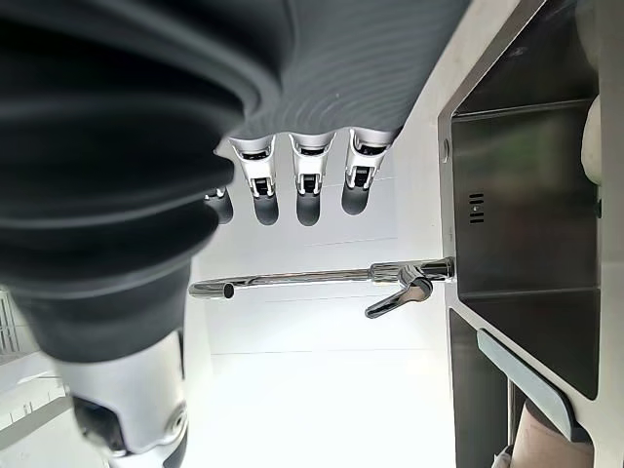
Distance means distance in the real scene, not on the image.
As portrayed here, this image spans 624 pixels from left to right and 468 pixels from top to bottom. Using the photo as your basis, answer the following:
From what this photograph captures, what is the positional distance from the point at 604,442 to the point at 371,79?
275 mm

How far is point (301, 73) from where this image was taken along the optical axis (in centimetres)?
7.3

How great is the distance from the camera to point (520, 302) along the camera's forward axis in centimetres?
46.6

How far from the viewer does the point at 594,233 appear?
0.448 metres

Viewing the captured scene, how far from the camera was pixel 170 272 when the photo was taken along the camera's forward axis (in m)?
0.058

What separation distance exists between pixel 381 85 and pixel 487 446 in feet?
2.382

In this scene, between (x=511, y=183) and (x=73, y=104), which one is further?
(x=511, y=183)

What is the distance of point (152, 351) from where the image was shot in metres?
0.064

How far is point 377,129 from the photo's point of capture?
0.106 meters

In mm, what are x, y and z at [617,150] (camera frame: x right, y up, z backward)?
(193, 60, -183)

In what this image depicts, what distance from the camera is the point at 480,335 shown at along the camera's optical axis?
0.413m

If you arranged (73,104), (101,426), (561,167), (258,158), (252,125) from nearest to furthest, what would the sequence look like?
(73,104) < (101,426) < (252,125) < (258,158) < (561,167)

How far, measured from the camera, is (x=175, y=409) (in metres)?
0.076

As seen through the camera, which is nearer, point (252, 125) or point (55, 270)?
point (55, 270)

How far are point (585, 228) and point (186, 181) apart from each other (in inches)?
23.28

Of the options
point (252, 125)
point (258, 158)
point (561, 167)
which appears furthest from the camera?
point (561, 167)

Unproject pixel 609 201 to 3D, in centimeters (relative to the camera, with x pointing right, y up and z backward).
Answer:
(19.4, 3.0, -19.0)

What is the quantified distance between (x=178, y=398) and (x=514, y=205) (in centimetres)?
54.6

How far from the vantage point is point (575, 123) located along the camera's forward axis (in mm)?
431

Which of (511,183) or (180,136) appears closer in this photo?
(180,136)

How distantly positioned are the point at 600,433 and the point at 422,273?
327mm

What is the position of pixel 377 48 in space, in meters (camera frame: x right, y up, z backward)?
(0.018, 0.045, -0.069)

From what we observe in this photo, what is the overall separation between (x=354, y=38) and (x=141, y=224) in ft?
0.186
